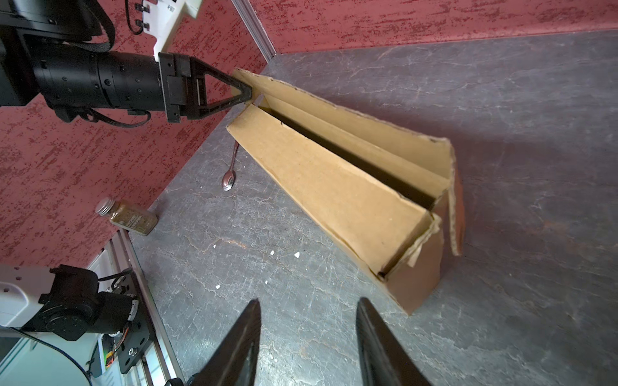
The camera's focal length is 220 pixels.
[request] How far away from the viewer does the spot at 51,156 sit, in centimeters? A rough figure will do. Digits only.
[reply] 51
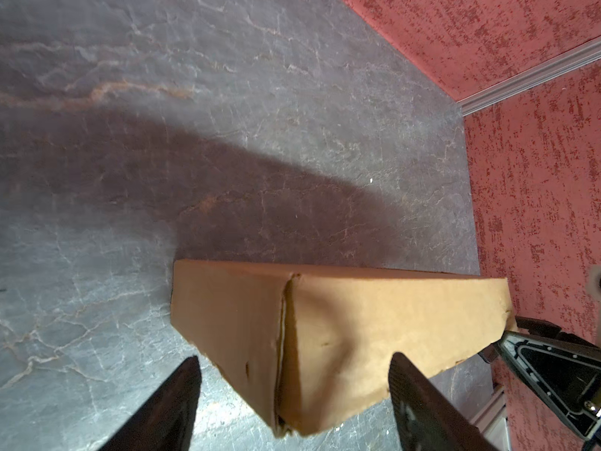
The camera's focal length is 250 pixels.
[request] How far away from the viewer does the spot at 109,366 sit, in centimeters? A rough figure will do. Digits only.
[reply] 18
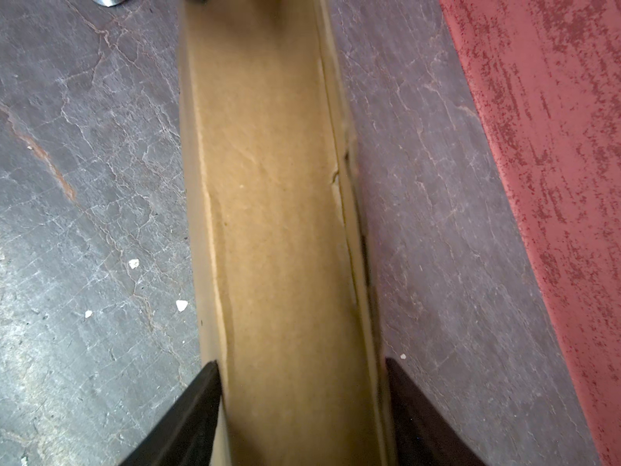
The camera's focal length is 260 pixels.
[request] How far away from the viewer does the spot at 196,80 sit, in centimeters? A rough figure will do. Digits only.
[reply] 9
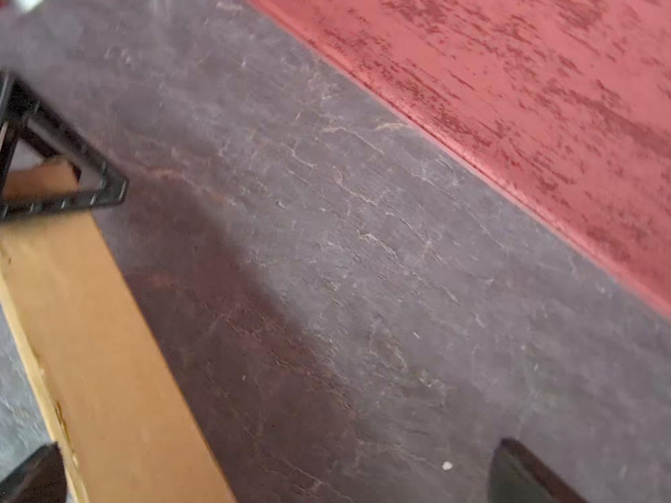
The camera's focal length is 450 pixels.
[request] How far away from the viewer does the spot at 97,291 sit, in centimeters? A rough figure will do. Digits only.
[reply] 20
